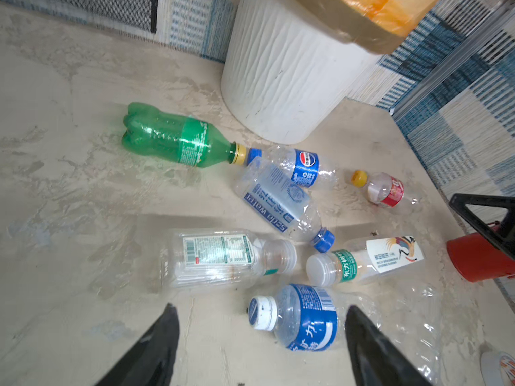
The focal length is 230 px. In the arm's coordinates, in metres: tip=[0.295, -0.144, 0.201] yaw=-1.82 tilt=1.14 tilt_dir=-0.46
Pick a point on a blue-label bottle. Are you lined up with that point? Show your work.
Blue-label bottle: pixel (295, 318)
Where the gripper would land if it went straight down: (183, 345)
Offset right in the image ≈ 0.099 m
Offset up in the image ≈ 0.020 m
Image right, in the arm's axes = (cos(yaw), sin(yaw)) = (cos(-1.82), sin(-1.82)) = (-0.247, -0.969)
Image up, in the arm's axes = (-sin(yaw), cos(yaw)) = (0.969, -0.247)
Move = offset right · image right + offset up · image up = 0.099 · (-0.247, -0.969) + 0.020 · (0.969, -0.247) = (-0.005, -0.101) m
Target = tip + move = (0.295, -0.144) + (-0.005, -0.101) = (0.290, -0.245) m
Length of the move = √((-0.005)² + (-0.101)²) = 0.101 m
Lined up (within 0.02 m)? 0.101 ≥ 0.02, so no
